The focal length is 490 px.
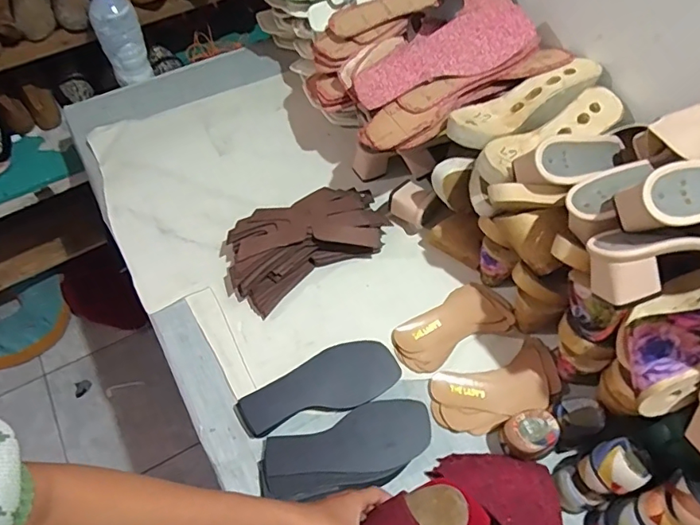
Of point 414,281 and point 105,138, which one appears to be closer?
point 414,281

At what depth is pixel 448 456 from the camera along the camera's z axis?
63.2 centimetres

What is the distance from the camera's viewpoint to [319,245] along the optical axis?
0.74 meters

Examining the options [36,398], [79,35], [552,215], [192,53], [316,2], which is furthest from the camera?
[36,398]

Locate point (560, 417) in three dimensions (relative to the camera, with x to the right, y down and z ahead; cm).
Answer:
(25.8, 19.0, 62.1)

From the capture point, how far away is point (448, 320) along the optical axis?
2.375 ft

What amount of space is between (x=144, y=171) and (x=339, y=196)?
0.35m

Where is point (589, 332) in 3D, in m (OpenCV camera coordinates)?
(0.282, 0.082, 0.597)

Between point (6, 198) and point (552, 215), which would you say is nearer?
point (552, 215)

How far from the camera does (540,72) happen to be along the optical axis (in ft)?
2.35

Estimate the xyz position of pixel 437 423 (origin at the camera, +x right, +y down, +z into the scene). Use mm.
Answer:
(115, 213, 658)

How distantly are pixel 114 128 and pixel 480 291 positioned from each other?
0.71 m

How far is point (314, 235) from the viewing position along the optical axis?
0.73 m

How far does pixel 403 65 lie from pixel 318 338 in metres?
0.41

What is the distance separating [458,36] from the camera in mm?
715

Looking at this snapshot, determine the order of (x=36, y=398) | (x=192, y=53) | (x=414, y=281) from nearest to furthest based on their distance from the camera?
(x=414, y=281) < (x=192, y=53) < (x=36, y=398)

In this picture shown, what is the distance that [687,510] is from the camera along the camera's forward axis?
0.50m

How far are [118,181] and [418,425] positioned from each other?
61.5cm

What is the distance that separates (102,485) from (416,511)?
0.30 m

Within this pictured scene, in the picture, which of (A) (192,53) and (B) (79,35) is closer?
(B) (79,35)

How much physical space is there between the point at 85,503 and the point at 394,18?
29.24 inches

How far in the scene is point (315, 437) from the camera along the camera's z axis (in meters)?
0.62

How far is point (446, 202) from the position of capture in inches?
28.49
